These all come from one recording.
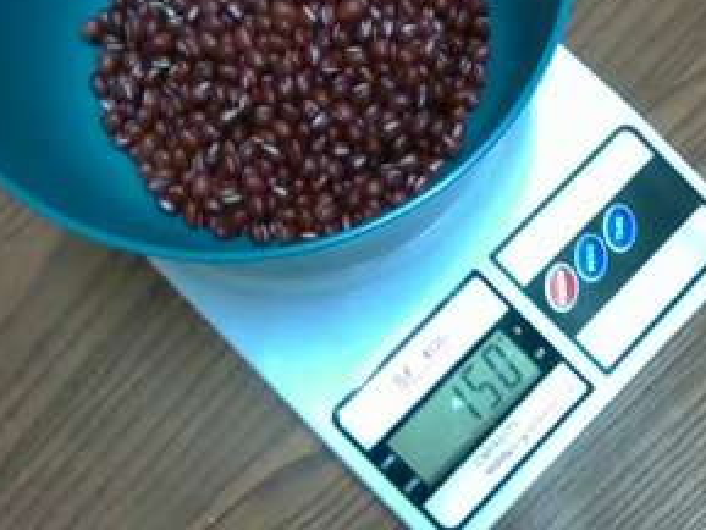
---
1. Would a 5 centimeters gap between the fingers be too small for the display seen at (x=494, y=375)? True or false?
False
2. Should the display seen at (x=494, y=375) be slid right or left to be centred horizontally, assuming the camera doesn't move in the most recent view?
Left
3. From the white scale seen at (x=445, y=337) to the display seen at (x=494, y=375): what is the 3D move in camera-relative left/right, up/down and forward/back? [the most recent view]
1.6 centimeters right, 1.2 centimeters down and 0.1 centimeters forward
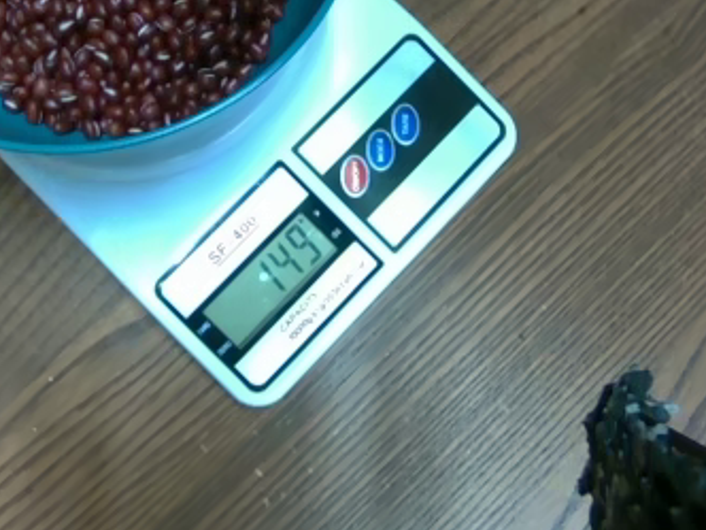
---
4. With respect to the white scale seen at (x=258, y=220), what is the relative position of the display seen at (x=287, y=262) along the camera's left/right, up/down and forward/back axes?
1.1 centimeters right, 1.6 centimeters down and 0.1 centimeters forward
